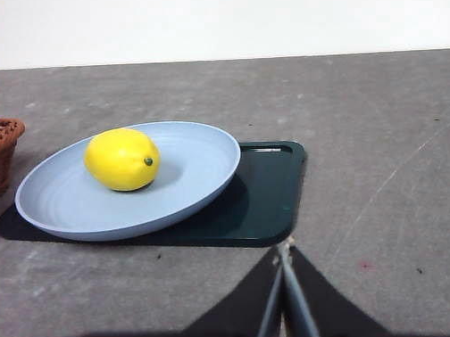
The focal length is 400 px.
If the wrist turned the camera toward the brown wicker basket at pixel (x=6, y=130), would it be turning left or right? Format: JSON
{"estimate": "left"}
Which direction, left or right, would you tug the brown wicker basket at pixel (x=6, y=130) to get it nearer the middle of the image? Format: JSON
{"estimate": "right"}
Would pulling the plate at pixel (x=60, y=199) to the right bring it closer to the centre of the photo? Format: JSON
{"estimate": "yes"}
